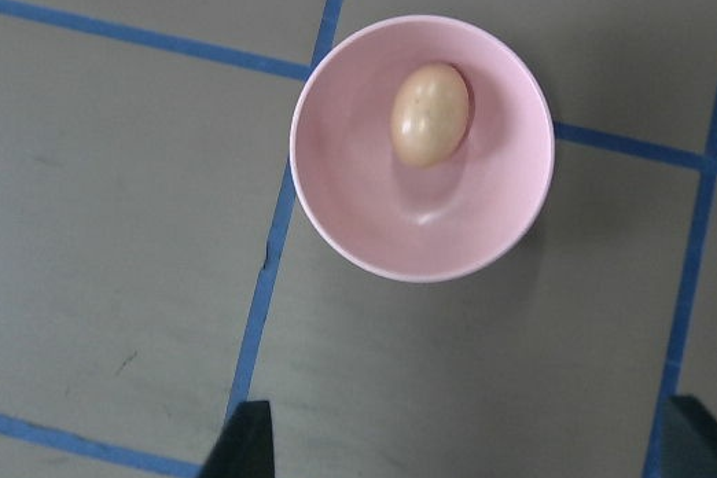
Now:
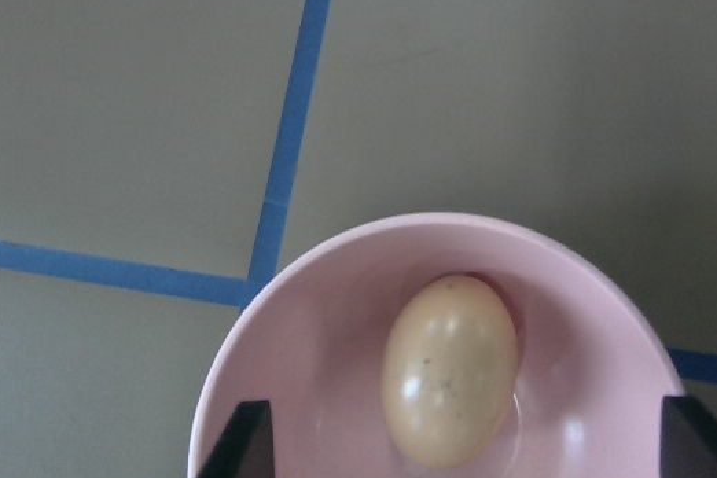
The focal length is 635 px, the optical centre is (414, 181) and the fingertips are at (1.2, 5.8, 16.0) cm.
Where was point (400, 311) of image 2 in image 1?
[402, 81]
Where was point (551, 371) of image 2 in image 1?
[488, 127]
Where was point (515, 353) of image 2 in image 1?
[468, 113]
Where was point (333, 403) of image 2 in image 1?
[360, 138]
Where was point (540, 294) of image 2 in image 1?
[485, 79]
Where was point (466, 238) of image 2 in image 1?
[444, 35]
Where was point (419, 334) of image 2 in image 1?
[413, 92]
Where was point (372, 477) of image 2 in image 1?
[381, 181]
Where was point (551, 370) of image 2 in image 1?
[488, 126]
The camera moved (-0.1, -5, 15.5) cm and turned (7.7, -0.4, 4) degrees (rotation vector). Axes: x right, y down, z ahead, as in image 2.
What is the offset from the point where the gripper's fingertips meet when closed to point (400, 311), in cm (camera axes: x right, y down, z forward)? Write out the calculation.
Match in image 1: (402, 81)
Lens distortion: small
With the camera's turn undone = (402, 81) rotated by (-7.7, 0.4, -4) degrees = (403, 168)
Shift in y = 168 - 311 = -143 px
Pixels from centre = 168 - 181 = -13 px
Depth = (focal length × move down - pixels from centre × move ahead) / shift = (635 × (-5) - (-13) × 15.5) / (-143) = (-3175 - (-201.5)) / (-143) = -2973.5 / (-143) = 20.8 cm
Right of the camera = (x - centre x) × depth / focal length = (400 - 414) × 20.8 / 635 = -0.5 cm
Down from the camera = (y - centre y) × depth / focal length = (311 - 181) × 20.8 / 635 = 4.3 cm
From the fingertips = (right, down, depth) - fingertips = (-0.5, 4.3, 20.8) - (1.2, 5.8, 16.0) = (-1.7, -1.5, 4.8) cm
Would closing now pinch that exact spot? no
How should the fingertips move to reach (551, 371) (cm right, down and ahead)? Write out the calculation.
Match in image 1: (488, 127)
Lens distortion: small
With the camera's turn undone = (488, 127) rotated by (-7.7, 0.4, -4) degrees = (491, 207)
Shift in y = 207 - 371 = -164 px
Pixels from centre = 207 - 181 = 26 px
Depth = (focal length × move down - pixels from centre × move ahead) / shift = (635 × (-5) - 26 × 15.5) / (-164) = (-3175 - 403) / (-164) = -3578 / (-164) = 21.8 cm
Right of the camera = (x - centre x) × depth / focal length = (551 - 414) × 21.8 / 635 = 4.7 cm
Down from the camera = (y - centre y) × depth / focal length = (371 - 181) × 21.8 / 635 = 6.5 cm
From the fingertips = (right, down, depth) - fingertips = (4.7, 6.5, 21.8) - (1.2, 5.8, 16.0) = (3.5, 0.7, 5.8) cm
Would closing now pinch that exact spot? no
